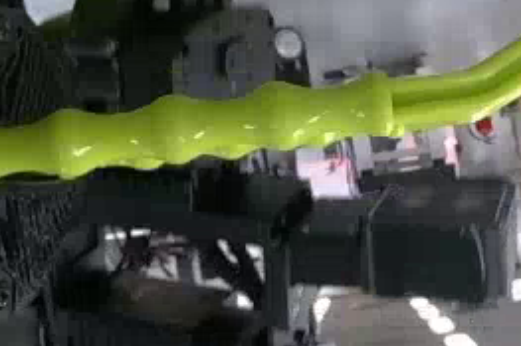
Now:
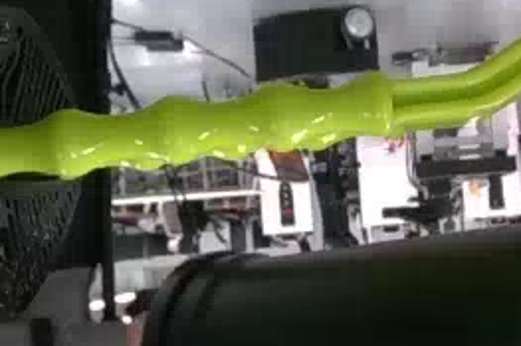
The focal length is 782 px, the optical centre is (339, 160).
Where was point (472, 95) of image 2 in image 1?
moved
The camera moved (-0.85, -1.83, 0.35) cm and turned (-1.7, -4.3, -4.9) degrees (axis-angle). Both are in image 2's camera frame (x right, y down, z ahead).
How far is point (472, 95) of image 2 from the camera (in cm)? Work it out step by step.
In image 1: it moved, so can't triangulate
Depth: about 19.2 cm
